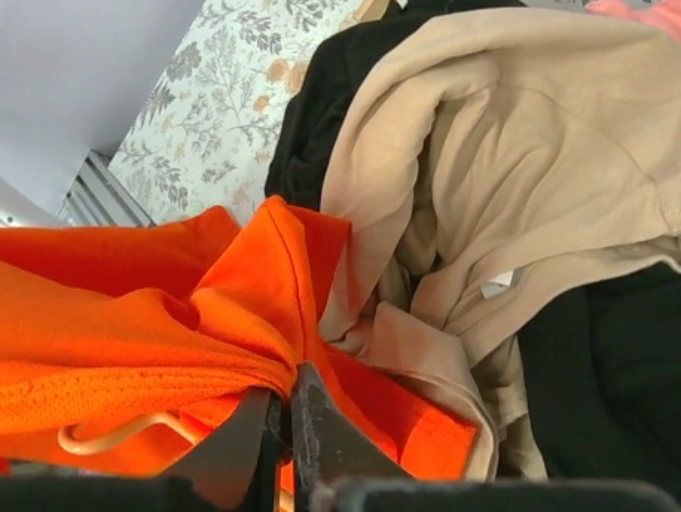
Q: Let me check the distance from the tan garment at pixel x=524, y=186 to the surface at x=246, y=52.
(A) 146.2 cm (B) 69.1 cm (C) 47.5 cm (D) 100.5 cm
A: C
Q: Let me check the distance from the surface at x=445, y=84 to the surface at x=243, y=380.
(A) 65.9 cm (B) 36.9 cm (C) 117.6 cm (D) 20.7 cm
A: D
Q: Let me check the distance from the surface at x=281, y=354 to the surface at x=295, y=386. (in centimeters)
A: 1.6 cm
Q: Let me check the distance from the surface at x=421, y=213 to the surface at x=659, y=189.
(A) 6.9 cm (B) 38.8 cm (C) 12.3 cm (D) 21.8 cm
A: C
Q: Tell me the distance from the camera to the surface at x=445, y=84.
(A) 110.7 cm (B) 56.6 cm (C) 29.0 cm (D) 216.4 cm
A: C
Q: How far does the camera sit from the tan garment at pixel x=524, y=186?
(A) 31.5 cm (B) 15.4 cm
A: A
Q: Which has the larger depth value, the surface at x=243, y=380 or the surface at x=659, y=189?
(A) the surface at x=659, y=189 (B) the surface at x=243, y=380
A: A
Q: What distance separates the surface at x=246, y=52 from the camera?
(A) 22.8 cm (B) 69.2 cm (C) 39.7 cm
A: B
